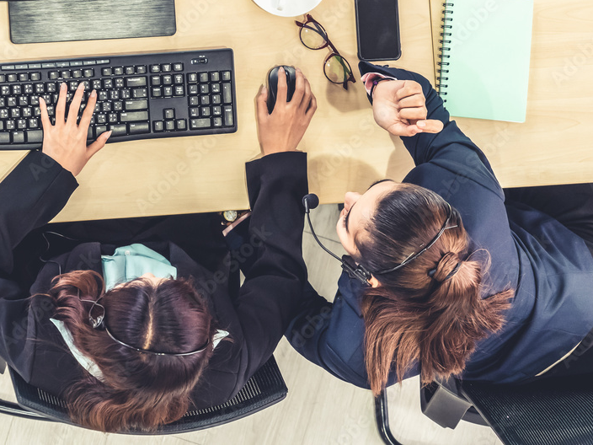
**Please tell me the depth of the woman wearing headset seen at 133,280 as seen from the camera. Give it in cm.**
108.5

